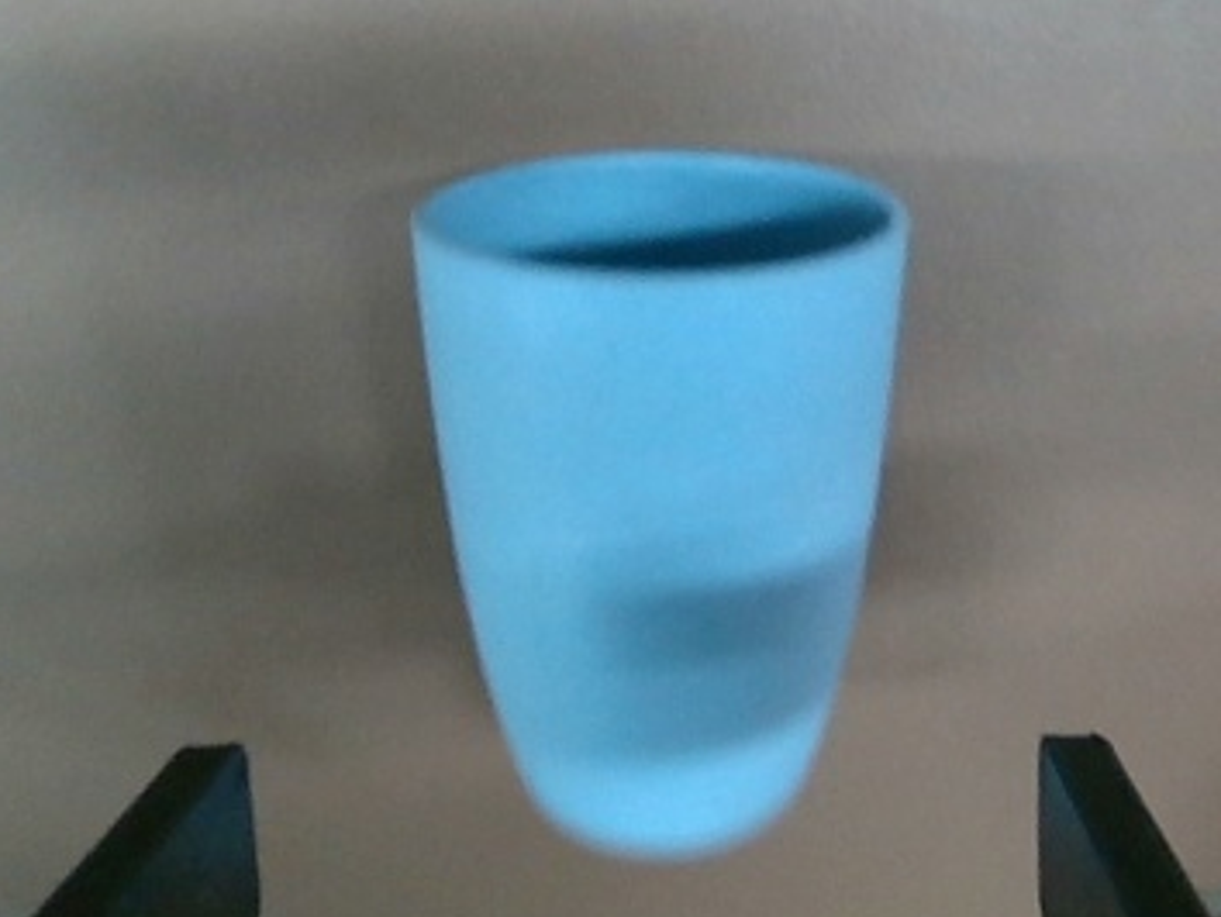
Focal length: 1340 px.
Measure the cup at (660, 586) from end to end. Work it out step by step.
Real span: about 12.0 cm
Opposite edges: (660, 153), (660, 856)
Span in pixels = 856 - 153 = 703 px
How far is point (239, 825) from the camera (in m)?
0.15
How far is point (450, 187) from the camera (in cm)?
24.0
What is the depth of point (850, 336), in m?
0.20
